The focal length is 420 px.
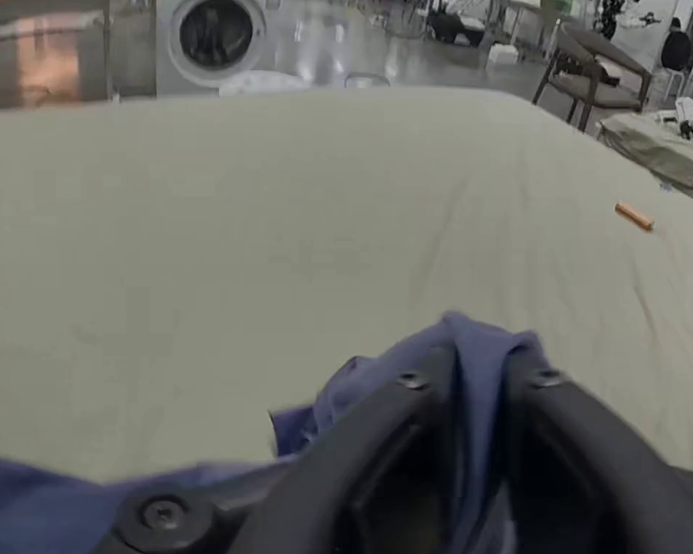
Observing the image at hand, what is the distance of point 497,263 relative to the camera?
17.88 inches

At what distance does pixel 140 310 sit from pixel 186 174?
0.796 ft

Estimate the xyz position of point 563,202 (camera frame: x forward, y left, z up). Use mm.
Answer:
(569, -333, 108)

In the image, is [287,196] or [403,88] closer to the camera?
[287,196]

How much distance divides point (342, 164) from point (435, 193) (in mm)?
145

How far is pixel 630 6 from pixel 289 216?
442.7cm

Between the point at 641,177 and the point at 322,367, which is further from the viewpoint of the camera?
the point at 641,177

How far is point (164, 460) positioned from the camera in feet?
0.903

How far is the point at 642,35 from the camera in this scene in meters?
3.125

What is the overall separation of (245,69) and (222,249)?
164.1cm

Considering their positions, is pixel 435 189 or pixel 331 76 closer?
pixel 435 189

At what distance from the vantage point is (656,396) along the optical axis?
312mm

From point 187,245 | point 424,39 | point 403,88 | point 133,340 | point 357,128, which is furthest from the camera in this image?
point 424,39

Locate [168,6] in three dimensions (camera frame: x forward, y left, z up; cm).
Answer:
(143.0, 84.0, 103.3)

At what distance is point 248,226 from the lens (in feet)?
1.568

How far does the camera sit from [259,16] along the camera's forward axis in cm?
158.7

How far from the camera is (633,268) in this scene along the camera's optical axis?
449mm

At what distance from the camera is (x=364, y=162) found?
2.001 ft

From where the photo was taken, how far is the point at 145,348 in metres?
0.343

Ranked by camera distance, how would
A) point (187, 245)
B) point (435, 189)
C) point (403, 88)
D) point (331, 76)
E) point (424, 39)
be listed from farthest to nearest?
point (424, 39), point (331, 76), point (403, 88), point (435, 189), point (187, 245)

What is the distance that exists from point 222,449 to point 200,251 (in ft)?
0.715

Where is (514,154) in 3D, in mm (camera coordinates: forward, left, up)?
(684, -304, 220)

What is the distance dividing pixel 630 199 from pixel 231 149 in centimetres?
67.6
